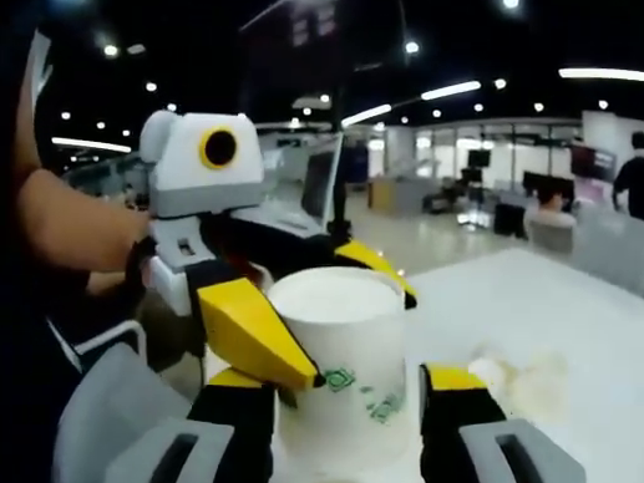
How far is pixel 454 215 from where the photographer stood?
5.167m

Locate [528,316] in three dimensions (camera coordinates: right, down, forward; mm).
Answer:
(487, 178, 468)

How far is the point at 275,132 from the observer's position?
5.594 m

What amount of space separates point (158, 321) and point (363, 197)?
5.375 meters

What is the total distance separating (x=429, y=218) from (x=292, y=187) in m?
2.946

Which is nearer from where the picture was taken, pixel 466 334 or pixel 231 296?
pixel 231 296

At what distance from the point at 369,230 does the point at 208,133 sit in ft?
15.041

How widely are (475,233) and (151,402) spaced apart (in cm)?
503.4

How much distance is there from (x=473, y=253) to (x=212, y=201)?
3961mm

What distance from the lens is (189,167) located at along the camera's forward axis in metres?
0.140

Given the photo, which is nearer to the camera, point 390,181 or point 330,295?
point 330,295

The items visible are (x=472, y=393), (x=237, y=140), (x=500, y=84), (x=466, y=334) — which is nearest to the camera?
(x=472, y=393)

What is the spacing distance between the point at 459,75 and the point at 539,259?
4070 mm

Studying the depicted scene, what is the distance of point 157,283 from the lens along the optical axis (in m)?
0.111

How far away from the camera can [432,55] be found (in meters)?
2.874

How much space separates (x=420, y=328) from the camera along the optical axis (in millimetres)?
500

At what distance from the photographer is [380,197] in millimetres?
5096

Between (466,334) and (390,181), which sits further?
(390,181)

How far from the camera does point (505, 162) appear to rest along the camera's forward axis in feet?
14.126

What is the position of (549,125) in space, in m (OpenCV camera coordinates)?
(4.370, -2.367, 3.338)

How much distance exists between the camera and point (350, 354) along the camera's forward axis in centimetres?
7.6

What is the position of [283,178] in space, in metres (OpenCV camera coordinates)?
(-0.858, -1.381, 5.673)

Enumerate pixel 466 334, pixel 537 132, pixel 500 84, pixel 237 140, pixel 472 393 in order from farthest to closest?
pixel 537 132
pixel 500 84
pixel 466 334
pixel 237 140
pixel 472 393
